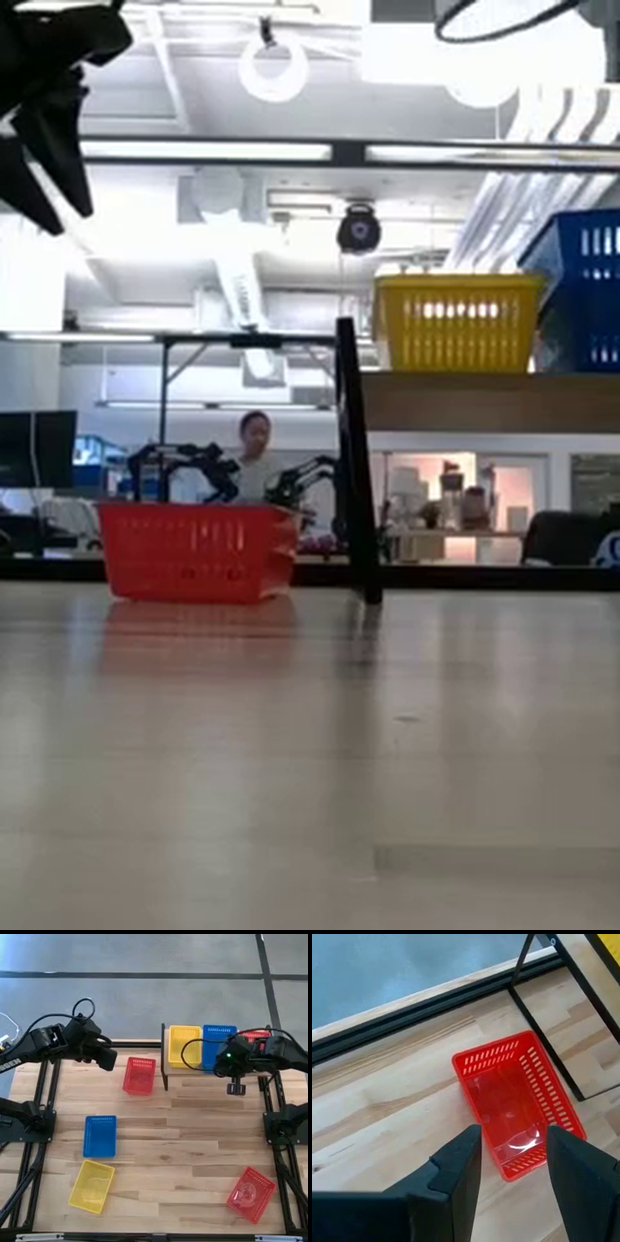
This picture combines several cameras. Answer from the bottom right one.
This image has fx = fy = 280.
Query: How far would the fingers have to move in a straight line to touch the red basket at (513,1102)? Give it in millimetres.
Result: 268 mm
